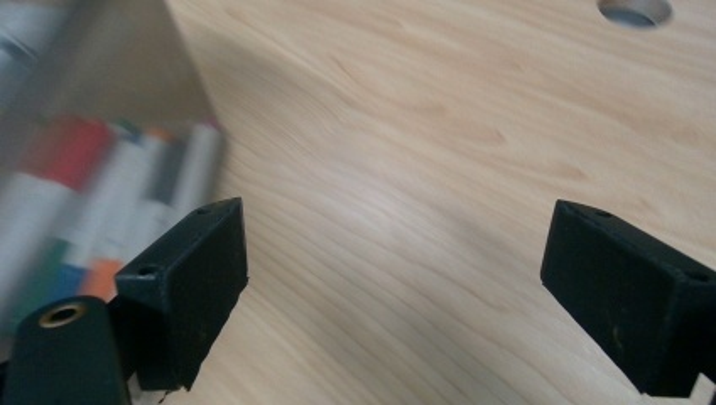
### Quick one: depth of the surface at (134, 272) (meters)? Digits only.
0.062

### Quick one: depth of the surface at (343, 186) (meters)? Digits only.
0.221

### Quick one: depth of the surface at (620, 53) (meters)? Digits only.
0.253

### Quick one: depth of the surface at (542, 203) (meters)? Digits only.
0.204

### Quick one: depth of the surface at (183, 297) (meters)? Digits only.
0.066

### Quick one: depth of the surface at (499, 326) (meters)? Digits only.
0.175

